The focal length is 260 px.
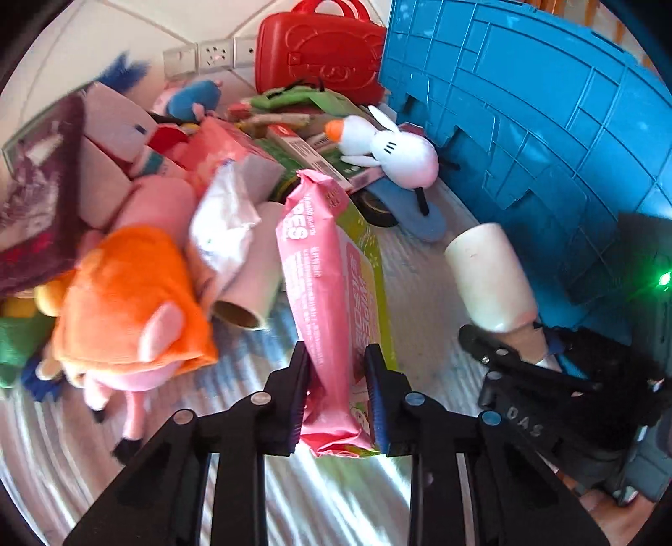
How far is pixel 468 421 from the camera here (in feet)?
0.22

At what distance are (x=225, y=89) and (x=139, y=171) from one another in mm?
467

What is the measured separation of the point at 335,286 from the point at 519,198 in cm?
21.5

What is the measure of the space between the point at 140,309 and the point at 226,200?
0.08 meters

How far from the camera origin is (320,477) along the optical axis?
135 mm

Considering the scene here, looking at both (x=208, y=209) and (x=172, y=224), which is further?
(x=172, y=224)

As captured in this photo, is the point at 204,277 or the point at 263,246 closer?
the point at 204,277

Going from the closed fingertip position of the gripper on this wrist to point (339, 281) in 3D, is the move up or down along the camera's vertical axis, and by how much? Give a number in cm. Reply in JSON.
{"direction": "up", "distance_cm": 3.6}

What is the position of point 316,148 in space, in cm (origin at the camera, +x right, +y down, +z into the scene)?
(-2.0, -15.3, 26.4)

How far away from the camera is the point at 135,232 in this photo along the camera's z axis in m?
0.13

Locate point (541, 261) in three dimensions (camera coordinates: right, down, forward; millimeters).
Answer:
(208, -23, 198)

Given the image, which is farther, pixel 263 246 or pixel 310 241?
pixel 263 246

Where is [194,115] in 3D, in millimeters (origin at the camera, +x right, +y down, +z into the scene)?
(-249, -300, 335)

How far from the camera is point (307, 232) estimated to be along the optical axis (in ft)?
0.36

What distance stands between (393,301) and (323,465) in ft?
0.48

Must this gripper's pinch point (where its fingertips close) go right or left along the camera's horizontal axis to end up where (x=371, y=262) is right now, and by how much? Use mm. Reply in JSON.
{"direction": "right", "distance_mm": 22}

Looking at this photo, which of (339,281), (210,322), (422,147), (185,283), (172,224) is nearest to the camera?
(339,281)

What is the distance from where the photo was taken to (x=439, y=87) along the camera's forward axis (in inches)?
8.88

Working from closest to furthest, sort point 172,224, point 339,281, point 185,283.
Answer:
point 339,281 → point 185,283 → point 172,224

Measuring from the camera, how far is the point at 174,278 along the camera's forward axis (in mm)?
127

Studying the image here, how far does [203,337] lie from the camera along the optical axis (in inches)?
4.95

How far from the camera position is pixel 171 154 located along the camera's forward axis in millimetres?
211

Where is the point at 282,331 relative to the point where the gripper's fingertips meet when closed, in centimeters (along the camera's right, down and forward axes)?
(-4.0, 0.1, 6.1)

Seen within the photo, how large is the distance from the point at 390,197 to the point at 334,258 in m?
0.19

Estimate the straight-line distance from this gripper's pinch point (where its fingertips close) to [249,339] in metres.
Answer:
0.08

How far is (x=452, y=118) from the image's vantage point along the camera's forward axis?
9.03 inches

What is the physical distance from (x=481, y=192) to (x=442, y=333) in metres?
0.17
